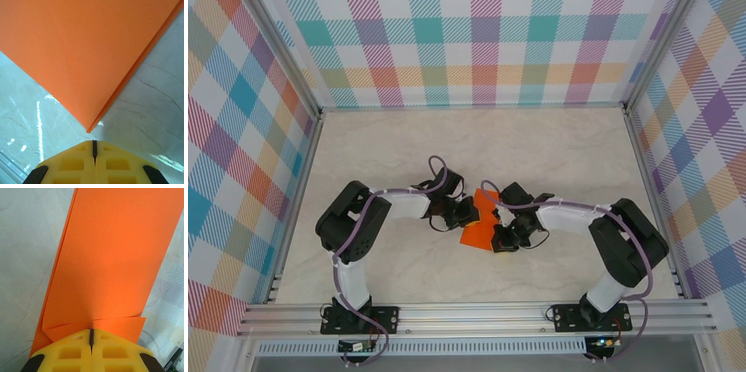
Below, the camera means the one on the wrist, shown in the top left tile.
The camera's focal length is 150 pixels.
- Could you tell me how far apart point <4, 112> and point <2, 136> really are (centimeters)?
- Roughly 5.8 centimeters.
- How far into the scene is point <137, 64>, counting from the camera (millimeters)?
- Roughly 65 millimeters.
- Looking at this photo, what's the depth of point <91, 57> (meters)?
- Roughly 0.075 meters.
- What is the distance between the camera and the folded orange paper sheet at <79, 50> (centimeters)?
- Roughly 7.7 centimeters.
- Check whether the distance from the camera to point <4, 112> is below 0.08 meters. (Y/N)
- N.
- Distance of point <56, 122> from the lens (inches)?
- Roughly 4.6 inches.
